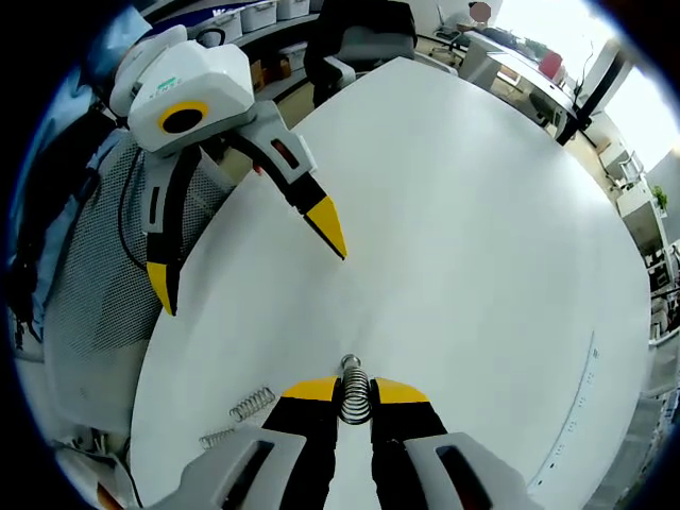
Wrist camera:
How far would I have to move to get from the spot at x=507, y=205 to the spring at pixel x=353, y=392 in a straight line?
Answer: approx. 30.4 centimetres
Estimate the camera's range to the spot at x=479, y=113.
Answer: approx. 31.1 centimetres
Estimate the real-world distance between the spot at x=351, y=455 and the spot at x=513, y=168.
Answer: approx. 45.5 centimetres
